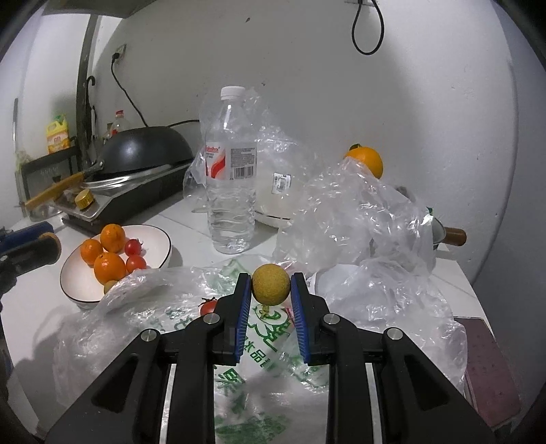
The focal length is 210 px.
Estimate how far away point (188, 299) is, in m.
0.201
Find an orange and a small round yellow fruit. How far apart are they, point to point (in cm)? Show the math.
Orange: pixel (112, 235), depth ≈ 24.3 cm
Small round yellow fruit: pixel (270, 278), depth ≈ 11.4 cm
Difference in the image plane ≈ 23.0 cm
Depth difference = 24.3 - 11.4 = 12.9 cm
Total distance = √(difference in the image plane² + depth difference²) = √(23.0² + 12.9²) = 26.4 cm
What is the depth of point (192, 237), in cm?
33.3
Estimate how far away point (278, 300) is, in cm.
11.3
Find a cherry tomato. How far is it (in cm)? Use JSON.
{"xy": [133, 247], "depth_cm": 24.6}
